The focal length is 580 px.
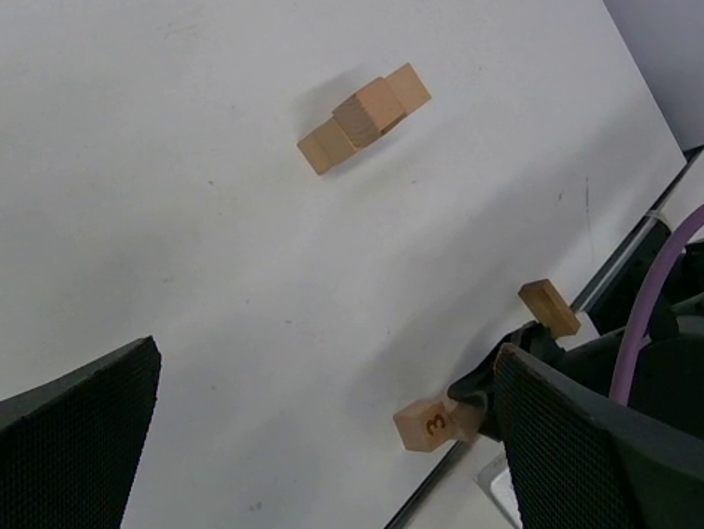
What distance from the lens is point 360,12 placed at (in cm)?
52.0

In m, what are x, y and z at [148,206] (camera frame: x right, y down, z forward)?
(-0.135, -0.038, 0.385)

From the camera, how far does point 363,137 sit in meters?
0.402

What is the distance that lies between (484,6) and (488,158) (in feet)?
0.564

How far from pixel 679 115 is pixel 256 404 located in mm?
717

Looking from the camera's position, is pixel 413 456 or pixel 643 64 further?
pixel 643 64

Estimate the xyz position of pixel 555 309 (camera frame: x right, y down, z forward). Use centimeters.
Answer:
(18.9, 4.2, 53.9)

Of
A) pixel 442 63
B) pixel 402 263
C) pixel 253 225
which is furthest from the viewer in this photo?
pixel 442 63

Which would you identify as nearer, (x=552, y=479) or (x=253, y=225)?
(x=552, y=479)

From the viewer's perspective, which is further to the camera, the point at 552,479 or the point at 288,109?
the point at 288,109

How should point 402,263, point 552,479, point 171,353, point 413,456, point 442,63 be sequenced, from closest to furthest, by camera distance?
point 552,479, point 171,353, point 413,456, point 402,263, point 442,63

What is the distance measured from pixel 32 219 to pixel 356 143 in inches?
8.39

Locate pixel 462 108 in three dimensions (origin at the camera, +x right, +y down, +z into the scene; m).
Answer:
(0.106, -0.150, 0.566)

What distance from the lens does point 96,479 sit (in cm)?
11.3

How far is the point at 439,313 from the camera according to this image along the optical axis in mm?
499

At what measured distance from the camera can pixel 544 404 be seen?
111mm

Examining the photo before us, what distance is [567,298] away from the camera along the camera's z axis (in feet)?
1.942

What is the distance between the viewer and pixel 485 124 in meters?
0.579

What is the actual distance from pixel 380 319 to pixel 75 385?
1.196 ft

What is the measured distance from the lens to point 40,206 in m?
0.349

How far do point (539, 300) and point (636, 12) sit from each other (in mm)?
464

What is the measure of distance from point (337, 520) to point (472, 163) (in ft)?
1.115

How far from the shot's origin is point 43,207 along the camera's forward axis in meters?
0.350
